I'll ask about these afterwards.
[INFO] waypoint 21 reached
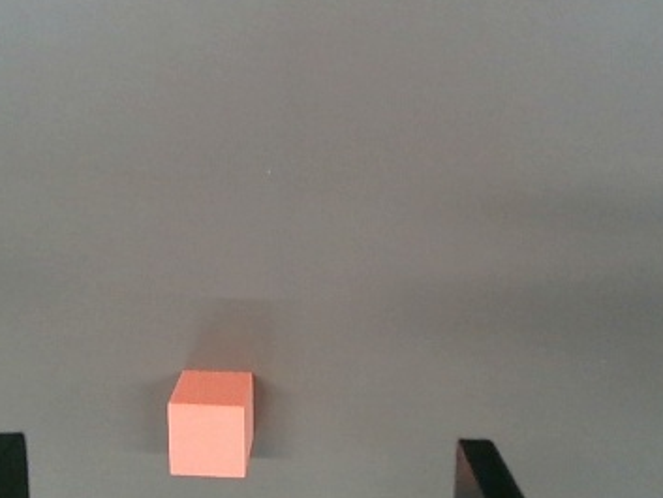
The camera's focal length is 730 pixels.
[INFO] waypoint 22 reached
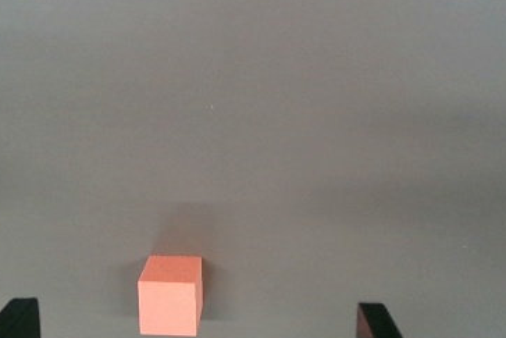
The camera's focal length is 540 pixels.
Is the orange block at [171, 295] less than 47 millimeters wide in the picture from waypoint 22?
nope
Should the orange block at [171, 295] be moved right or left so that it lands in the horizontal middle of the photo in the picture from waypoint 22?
right
